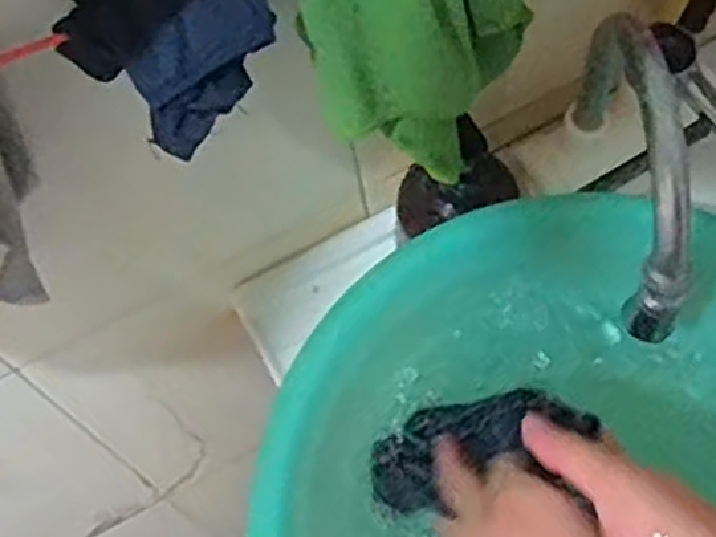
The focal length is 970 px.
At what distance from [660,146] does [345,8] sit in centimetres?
15.4

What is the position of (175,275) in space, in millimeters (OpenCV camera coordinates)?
(-113, 4, 623)

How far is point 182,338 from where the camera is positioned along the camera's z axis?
70.1cm

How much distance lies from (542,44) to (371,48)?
0.273 metres

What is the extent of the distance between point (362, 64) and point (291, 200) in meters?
0.206

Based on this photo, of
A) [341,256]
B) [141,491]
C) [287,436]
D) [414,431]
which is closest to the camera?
[287,436]

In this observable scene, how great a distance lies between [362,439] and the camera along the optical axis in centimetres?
57.4

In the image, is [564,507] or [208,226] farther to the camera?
[208,226]

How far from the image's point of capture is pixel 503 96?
0.701 m

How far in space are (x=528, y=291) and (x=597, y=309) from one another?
4.8 centimetres

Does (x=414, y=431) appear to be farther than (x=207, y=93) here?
Yes

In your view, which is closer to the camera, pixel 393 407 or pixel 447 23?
pixel 447 23

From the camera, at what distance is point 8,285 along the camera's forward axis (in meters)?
0.464

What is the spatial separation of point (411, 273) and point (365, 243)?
0.435 ft

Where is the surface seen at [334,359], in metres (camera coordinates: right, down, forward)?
(-0.012, 0.051, 0.550)

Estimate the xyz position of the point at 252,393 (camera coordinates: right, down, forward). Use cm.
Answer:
(-8.6, 10.3, 82.4)

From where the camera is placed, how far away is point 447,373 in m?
0.591

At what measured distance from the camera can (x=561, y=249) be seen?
1.919 feet

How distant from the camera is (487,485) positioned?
18.69 inches

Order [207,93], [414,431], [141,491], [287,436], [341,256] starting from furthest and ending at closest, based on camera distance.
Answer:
[141,491] → [341,256] → [414,431] → [287,436] → [207,93]

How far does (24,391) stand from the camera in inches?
26.24

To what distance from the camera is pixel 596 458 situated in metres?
0.431

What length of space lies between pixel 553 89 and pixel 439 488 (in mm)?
310
